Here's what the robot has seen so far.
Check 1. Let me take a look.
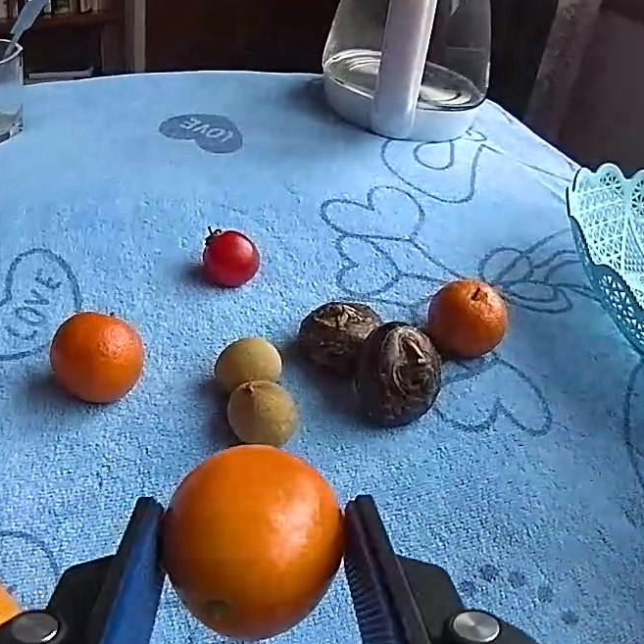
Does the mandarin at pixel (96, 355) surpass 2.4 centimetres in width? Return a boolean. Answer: true
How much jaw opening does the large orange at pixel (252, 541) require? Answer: about 3.4 centimetres
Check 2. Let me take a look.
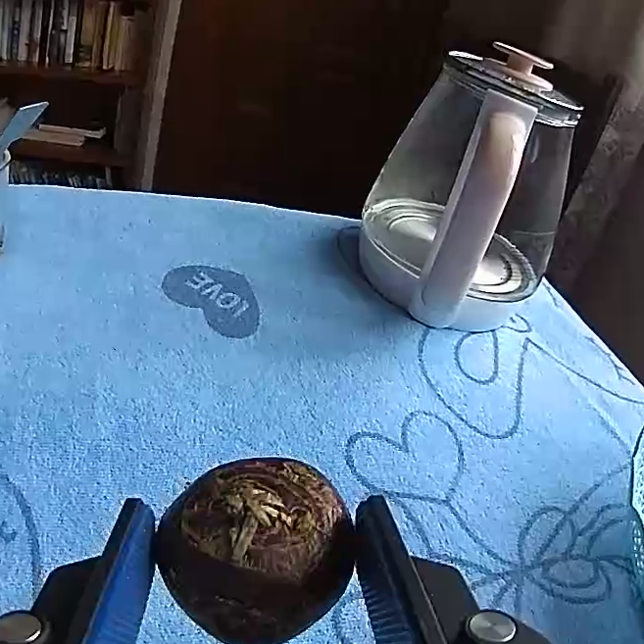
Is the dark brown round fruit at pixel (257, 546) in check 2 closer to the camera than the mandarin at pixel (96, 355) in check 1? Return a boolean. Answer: true
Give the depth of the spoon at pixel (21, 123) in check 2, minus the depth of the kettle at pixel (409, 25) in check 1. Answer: -6.7 centimetres
